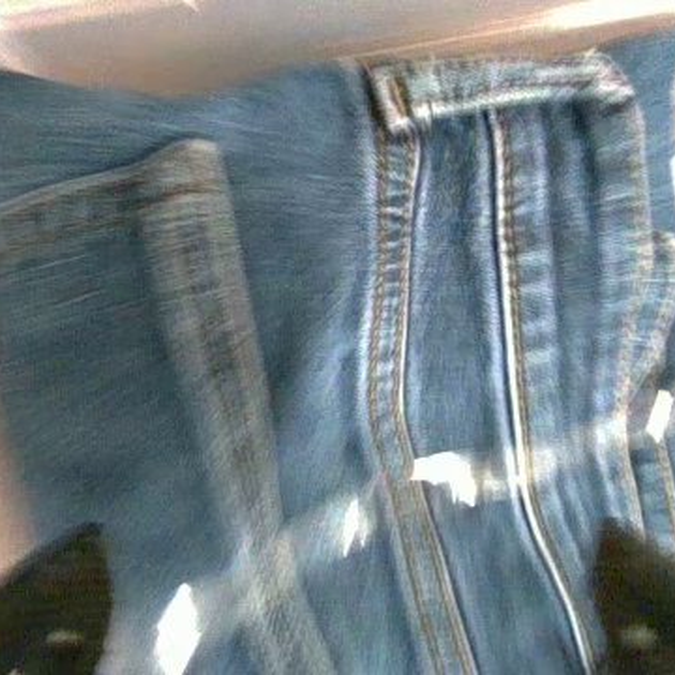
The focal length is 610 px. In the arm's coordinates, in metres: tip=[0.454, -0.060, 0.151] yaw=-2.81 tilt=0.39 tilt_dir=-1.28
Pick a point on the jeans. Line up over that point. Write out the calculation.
Jeans: at (392, 377)
Going straight down, the gripper lands at: (350, 459)
Gap right in the image ≈ 0.010 m
Gap up in the image ≈ 0.021 m
Image right, in the arm's axes = (cos(yaw), sin(yaw)) = (cos(-2.81), sin(-2.81)) = (-0.946, -0.326)
Image up, in the arm's axes = (-sin(yaw), cos(yaw)) = (0.326, -0.946)
Move = gap right * image right + gap up * image up = 0.010 * (-0.946, -0.326) + 0.021 * (0.326, -0.946) = (-0.003, -0.023) m
Target = tip + move = (0.454, -0.060) + (-0.003, -0.023) = (0.451, -0.083) m
Length of the move = sqrt((-0.003)^2 + (-0.023)^2) = 0.023 m
Already lined up (within 0.02 m)? 0.023 >= 0.02, so no
